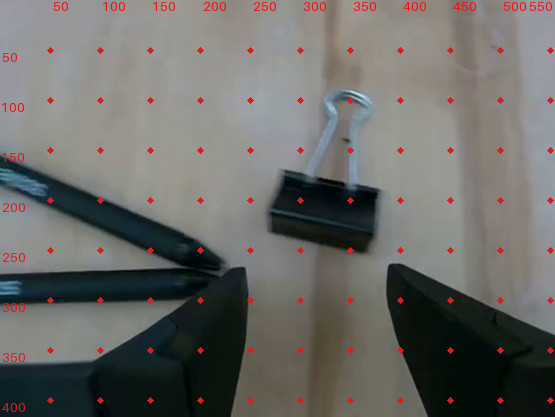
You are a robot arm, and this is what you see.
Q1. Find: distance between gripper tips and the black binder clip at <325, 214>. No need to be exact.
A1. From the end effector fingertips to the black binder clip at <325, 214> it is 0.02 meters.

